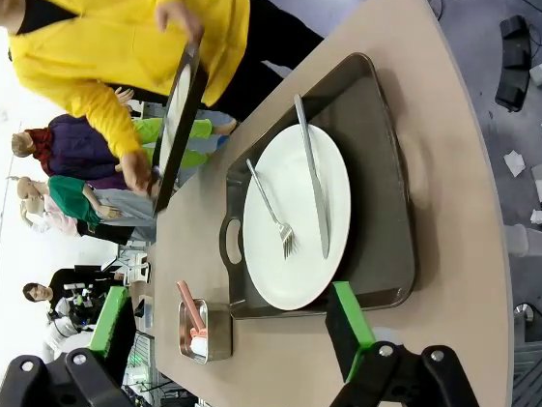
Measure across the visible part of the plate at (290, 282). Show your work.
Actual size ≈ 23.0 cm
Opposite edges: (290, 310), (302, 141)
Size in the image = √((302 − 290)² + (310 − 141)²) = 169 px
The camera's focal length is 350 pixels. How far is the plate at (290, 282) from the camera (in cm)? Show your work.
Distance = focal length × actual size / size in the image = 350 × 23.0 / 169 = 47.6 cm
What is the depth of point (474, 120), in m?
0.26
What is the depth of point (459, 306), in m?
0.26
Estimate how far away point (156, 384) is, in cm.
187.7
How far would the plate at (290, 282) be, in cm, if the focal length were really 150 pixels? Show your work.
Distance = focal length × actual size / size in the image = 150 × 23.0 / 169 = 20.4 cm
